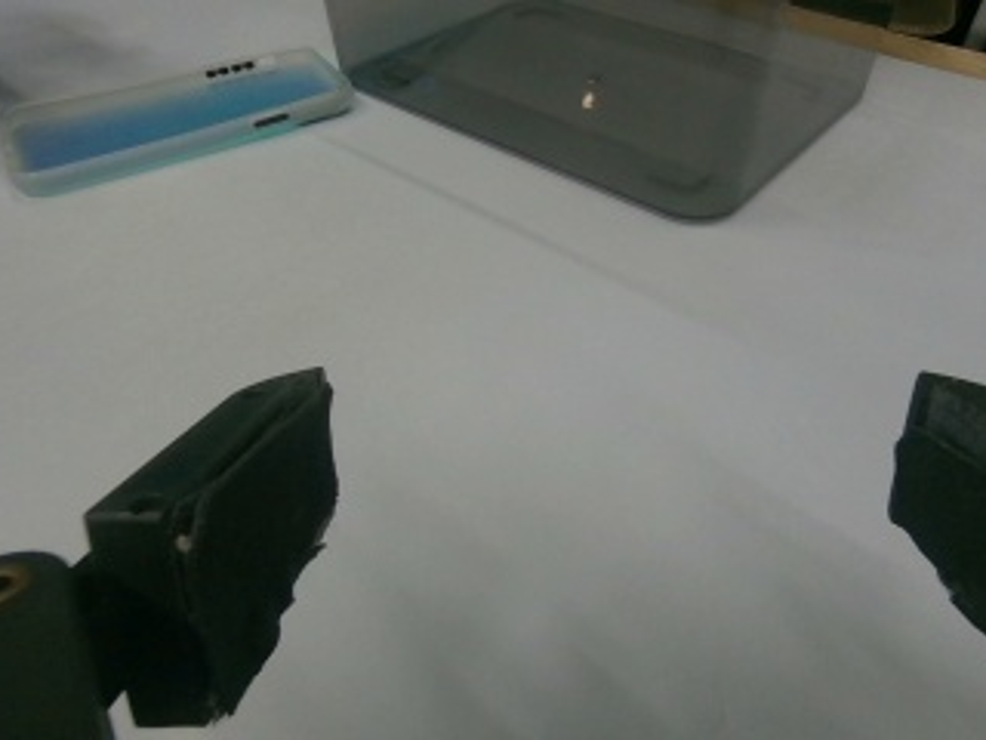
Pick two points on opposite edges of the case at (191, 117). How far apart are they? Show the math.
Real size ≈ 15.2 cm
Endpoints: (8, 155), (349, 85)
Apparent size = √((349 - 8)² + (155 - 85)²) = 348 px
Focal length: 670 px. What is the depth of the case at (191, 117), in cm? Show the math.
Distance = focal length × real size / apparent size = 670 × 15.2 / 348 = 29.3 cm
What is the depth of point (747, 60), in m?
0.209
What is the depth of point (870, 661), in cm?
14.4
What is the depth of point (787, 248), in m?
0.244
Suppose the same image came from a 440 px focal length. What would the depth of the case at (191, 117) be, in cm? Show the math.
Distance = focal length × real size / apparent size = 440 × 15.2 / 348 = 19.2 cm
